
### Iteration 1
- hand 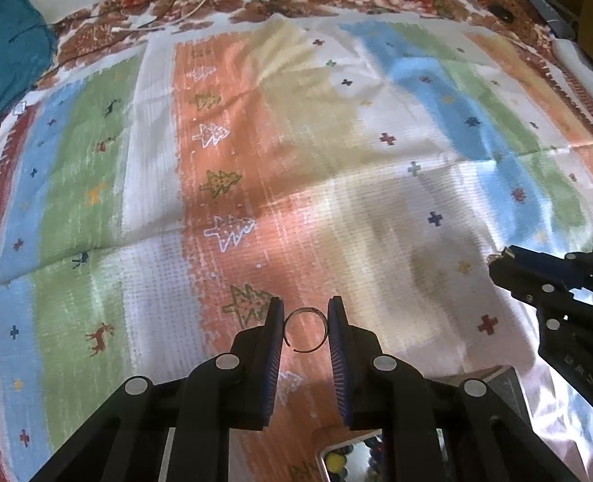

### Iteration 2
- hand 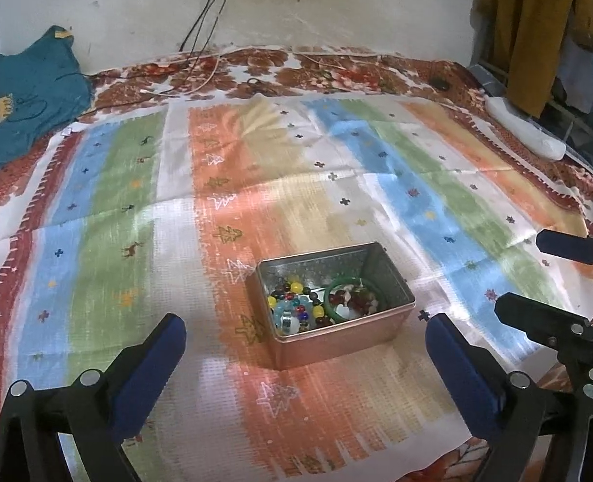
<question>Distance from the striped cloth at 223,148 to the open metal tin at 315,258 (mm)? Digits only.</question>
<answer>358</answer>
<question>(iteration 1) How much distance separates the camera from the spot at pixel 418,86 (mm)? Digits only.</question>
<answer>370</answer>
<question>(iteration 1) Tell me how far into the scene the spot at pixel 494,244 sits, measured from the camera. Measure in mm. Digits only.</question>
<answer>255</answer>
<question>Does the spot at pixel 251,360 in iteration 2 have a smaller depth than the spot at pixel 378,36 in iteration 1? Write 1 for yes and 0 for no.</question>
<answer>1</answer>
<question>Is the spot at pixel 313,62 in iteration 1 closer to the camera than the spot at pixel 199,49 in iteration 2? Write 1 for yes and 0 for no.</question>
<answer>1</answer>
